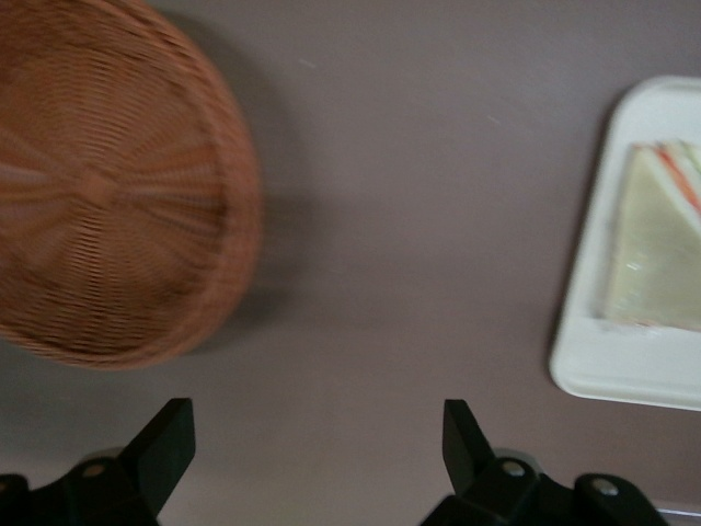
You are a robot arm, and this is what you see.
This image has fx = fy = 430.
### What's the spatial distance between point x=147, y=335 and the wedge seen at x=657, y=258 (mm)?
426mm

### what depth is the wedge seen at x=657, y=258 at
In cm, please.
34.4cm

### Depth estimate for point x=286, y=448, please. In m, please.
0.433m

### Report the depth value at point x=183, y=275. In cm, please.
36.9cm

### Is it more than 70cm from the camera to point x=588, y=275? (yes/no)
no

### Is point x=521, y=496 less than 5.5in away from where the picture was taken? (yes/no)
yes

